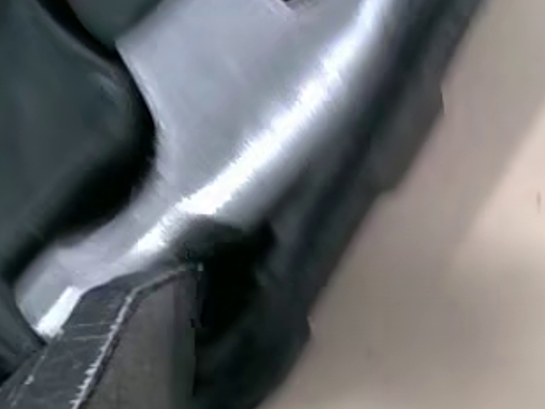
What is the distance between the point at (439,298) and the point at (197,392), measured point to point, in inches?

Around 1.6 inches.

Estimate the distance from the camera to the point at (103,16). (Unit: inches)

Around 4.6 inches.

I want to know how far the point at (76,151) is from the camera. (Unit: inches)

Approximately 4.7 inches.

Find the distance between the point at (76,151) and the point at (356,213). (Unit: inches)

Around 1.8 inches.

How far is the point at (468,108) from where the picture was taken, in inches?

About 4.5 inches.

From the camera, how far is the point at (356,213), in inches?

It's about 4.2 inches away.

